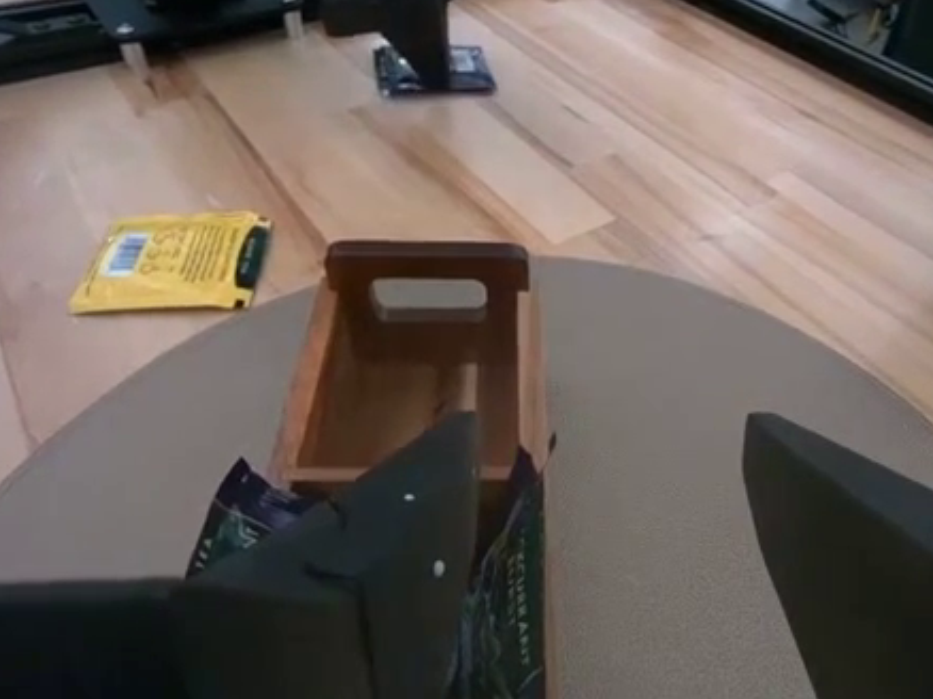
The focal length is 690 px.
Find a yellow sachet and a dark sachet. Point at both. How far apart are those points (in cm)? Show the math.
Yellow sachet: pixel (179, 263), depth ≈ 31.2 cm
Dark sachet: pixel (254, 508), depth ≈ 17.2 cm
Gap across the image ≈ 12.0 cm
Depth gap = 31.2 − 17.2 = 14.0 cm
Straight-line distance = √(gap across the image² + depth gap²) = √(12.0² + 14.0²) = 18.4 cm
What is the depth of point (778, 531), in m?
0.094
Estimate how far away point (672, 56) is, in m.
0.512
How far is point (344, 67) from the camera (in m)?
0.465
